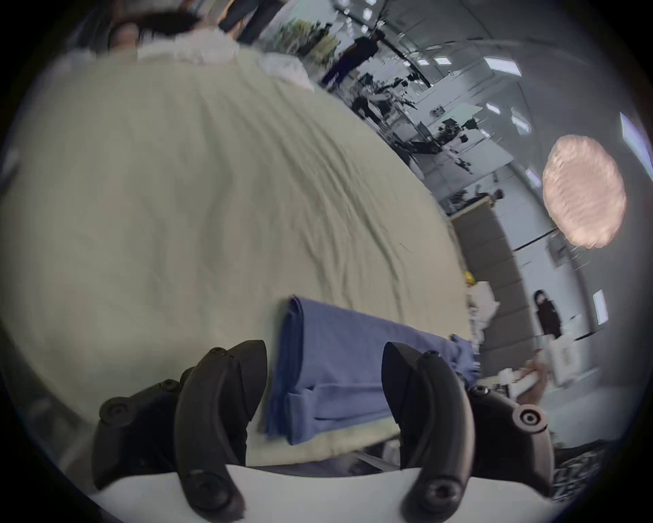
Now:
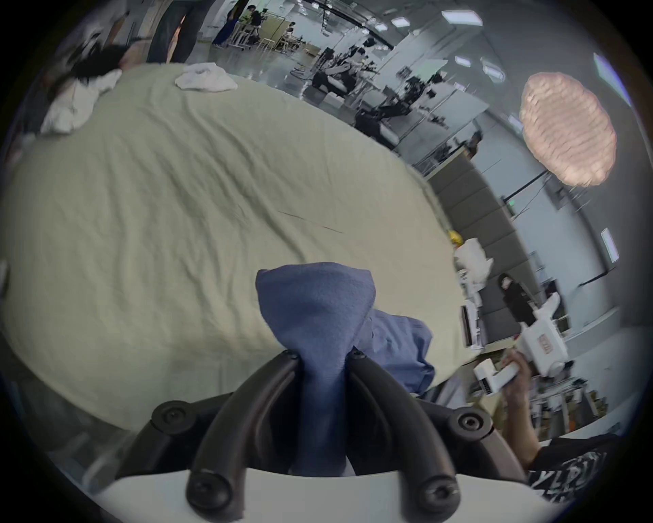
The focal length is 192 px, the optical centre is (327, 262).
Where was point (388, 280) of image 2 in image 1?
[436, 302]
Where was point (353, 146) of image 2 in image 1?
[406, 176]
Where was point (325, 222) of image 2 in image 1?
[401, 239]
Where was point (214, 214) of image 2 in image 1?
[327, 199]
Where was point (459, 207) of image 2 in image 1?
[475, 252]
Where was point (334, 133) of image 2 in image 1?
[393, 159]
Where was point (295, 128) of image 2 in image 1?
[368, 144]
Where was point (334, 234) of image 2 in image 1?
[407, 251]
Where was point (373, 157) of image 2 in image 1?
[419, 190]
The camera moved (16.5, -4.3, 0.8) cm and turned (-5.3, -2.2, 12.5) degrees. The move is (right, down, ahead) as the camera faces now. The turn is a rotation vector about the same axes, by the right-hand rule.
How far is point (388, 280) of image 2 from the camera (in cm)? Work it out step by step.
In image 1: (436, 302)
Lens distortion: too large to triangulate
Depth by eye ≈ 41.1 cm
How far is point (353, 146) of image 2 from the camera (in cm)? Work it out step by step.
In image 1: (406, 176)
Lens distortion: too large to triangulate
Depth by eye ≈ 65.2 cm
